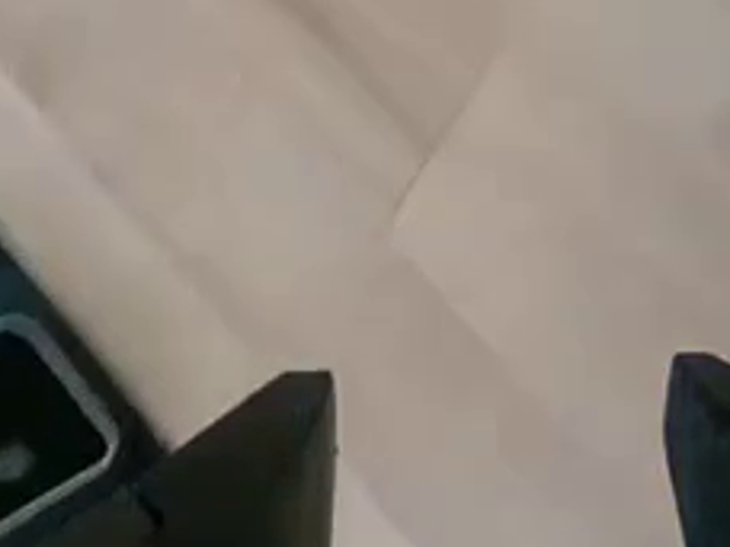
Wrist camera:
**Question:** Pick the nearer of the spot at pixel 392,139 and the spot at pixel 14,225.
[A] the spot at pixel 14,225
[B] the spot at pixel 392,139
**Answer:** B

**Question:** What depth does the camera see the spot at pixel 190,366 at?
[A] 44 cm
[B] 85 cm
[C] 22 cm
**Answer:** C

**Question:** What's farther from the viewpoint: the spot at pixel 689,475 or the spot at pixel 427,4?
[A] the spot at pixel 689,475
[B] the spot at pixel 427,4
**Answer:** B

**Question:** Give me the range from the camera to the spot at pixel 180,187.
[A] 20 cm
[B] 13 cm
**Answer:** A

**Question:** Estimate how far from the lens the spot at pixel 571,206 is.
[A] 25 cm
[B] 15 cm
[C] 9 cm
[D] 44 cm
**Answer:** B

